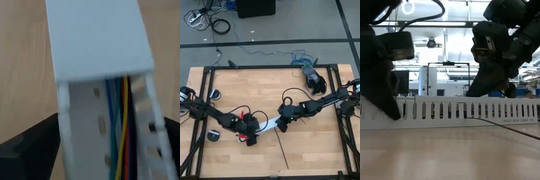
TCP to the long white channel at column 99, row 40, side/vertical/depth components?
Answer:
Left: 0.007 m / up: 0.052 m / back: 0.011 m
